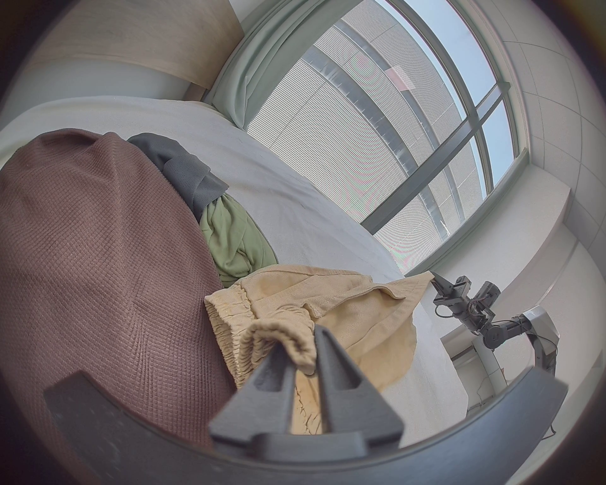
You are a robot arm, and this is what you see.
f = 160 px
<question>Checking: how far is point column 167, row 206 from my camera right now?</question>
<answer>Looks like 4.6 inches.</answer>
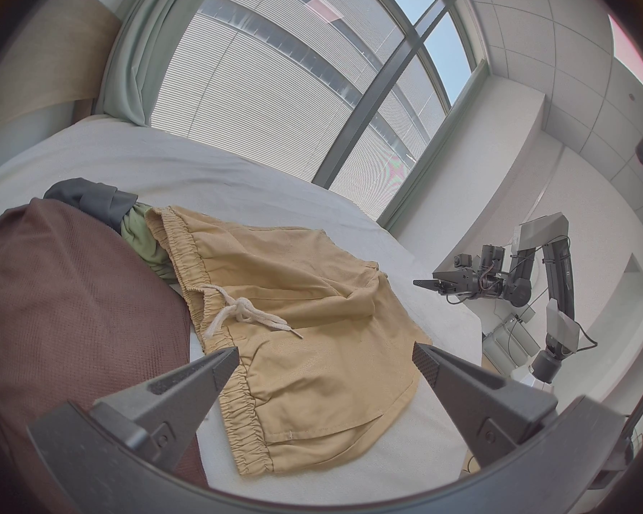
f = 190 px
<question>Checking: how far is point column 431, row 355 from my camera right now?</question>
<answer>Looks like 2.9 inches.</answer>
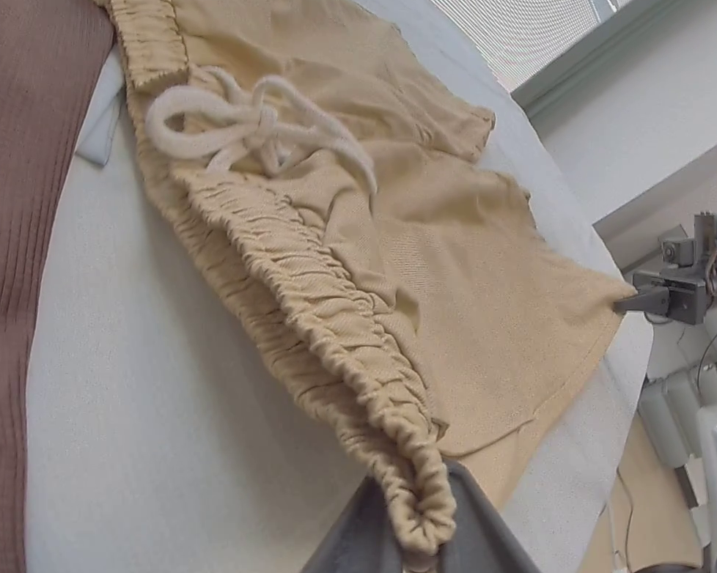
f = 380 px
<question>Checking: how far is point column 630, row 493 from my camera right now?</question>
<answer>Looks like 53.2 inches.</answer>
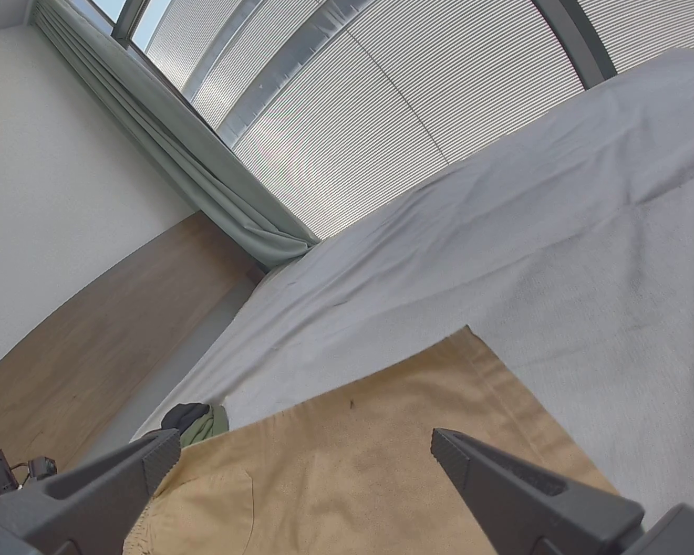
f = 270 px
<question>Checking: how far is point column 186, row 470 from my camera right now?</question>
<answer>Looks like 10.3 inches.</answer>
